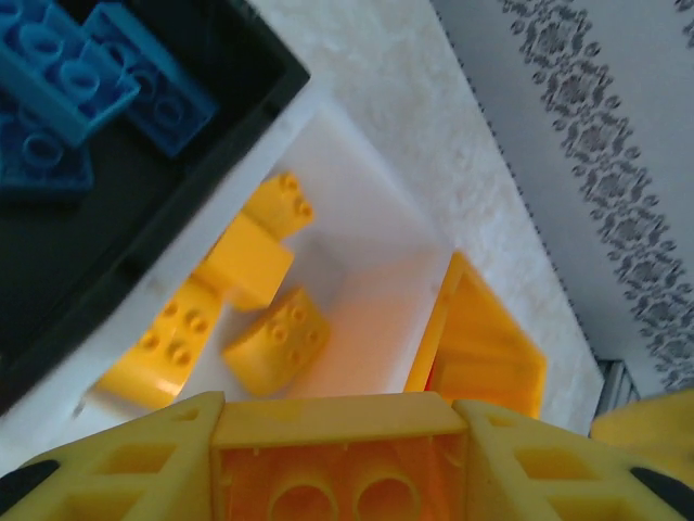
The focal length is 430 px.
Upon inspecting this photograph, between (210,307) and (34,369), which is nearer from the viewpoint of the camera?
(34,369)

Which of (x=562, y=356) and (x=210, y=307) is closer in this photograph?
(x=210, y=307)

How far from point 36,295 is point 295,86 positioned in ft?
0.468

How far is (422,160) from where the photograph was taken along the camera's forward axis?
378 mm

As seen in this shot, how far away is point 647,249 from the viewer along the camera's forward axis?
1.649 ft

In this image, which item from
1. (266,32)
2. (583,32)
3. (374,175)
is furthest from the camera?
(583,32)

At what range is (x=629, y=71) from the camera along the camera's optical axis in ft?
1.402

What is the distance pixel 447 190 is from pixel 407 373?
0.237 meters

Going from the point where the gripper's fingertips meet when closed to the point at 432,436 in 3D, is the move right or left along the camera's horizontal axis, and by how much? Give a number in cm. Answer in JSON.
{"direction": "right", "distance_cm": 1.7}

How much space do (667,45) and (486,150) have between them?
0.606 ft

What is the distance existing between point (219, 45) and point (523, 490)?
20.1cm

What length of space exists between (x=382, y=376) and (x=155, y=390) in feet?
0.338

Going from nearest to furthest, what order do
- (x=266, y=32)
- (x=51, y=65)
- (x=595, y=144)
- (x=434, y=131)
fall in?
1. (x=51, y=65)
2. (x=266, y=32)
3. (x=434, y=131)
4. (x=595, y=144)

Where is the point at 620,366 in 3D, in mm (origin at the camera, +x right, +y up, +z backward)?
(396, -144, -595)

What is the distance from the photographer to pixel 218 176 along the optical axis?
6.17 inches

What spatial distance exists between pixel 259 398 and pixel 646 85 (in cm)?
47.5

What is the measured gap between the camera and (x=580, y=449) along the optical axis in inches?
2.73

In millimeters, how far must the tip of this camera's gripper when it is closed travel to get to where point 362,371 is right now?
126

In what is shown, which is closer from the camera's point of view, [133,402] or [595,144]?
[133,402]

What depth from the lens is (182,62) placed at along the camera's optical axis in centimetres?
20.3

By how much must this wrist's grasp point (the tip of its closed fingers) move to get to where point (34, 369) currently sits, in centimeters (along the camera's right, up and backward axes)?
(-8.3, 0.6, -2.0)

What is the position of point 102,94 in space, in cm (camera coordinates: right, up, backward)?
(-9.5, 6.7, -16.8)

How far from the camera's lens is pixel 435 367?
0.334 m

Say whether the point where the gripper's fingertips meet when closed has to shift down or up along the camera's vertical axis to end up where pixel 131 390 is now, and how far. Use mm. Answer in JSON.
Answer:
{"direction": "down", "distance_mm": 20}

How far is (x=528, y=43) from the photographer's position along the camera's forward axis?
1.530 ft

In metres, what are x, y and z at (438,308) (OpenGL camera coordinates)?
(0.052, -0.024, -0.225)

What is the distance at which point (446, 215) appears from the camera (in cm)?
38.6
